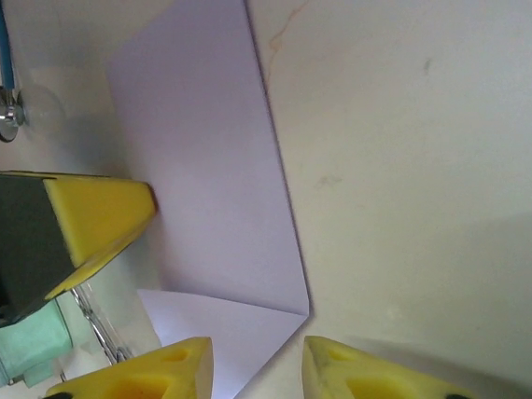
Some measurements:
Prompt: Tell me the sideways distance I'd have to cover to line up with the stethoscope @ (5, 104).
A) right 21 cm
B) left 21 cm
Response: B)

Prompt: Find the depth of the paper @ (187, 83).
A) 20 cm
B) 13 cm
C) 8 cm
Response: B)

Prompt: Need the vertical delta between the gripper's pointing axis and the paper @ (187, 83) in end-effector coordinates.
A) down 6 cm
B) up 6 cm
Response: B)

Prompt: Forward distance along the approach axis, fingertips to the stethoscope @ (5, 104)?
A) 24 cm
B) 12 cm
Response: A)

